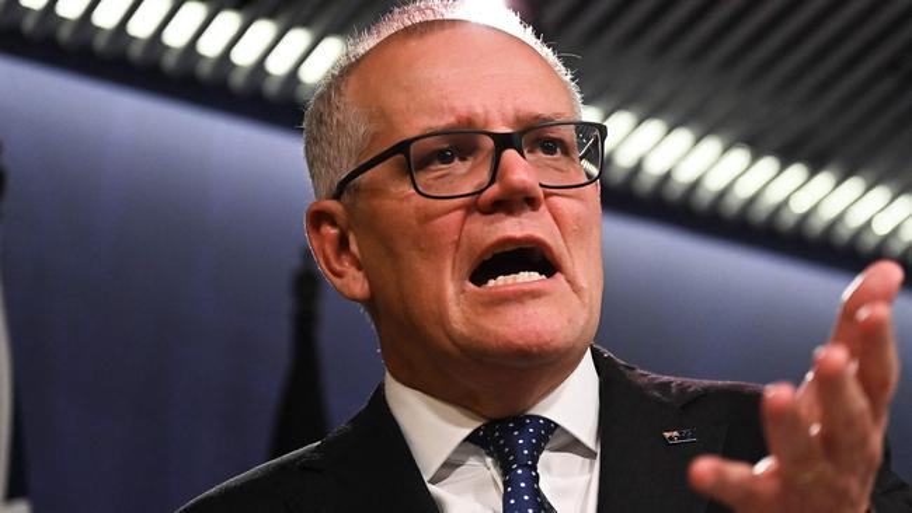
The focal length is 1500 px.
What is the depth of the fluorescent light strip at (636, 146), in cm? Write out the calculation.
Opposite edges: (615, 165), (662, 120)
Actual span ≈ 24.9 cm
Span in pixels = √((662 − 615)² + (165 − 120)²) = 65 px
Distance = focal length × actual span ÷ span in pixels = 1500 × 24.9 ÷ 65 = 574.6 cm
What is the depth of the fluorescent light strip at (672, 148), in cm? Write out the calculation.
Opposite edges: (646, 173), (691, 130)
Actual span ≈ 24.1 cm
Span in pixels = √((691 − 646)² + (173 − 130)²) = 62 px
Distance = focal length × actual span ÷ span in pixels = 1500 × 24.1 ÷ 62 = 583.1 cm
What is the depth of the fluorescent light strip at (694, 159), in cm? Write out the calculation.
Opposite edges: (676, 182), (720, 139)
Actual span ≈ 24.2 cm
Span in pixels = √((720 − 676)² + (182 − 139)²) = 62 px
Distance = focal length × actual span ÷ span in pixels = 1500 × 24.2 ÷ 62 = 585.5 cm
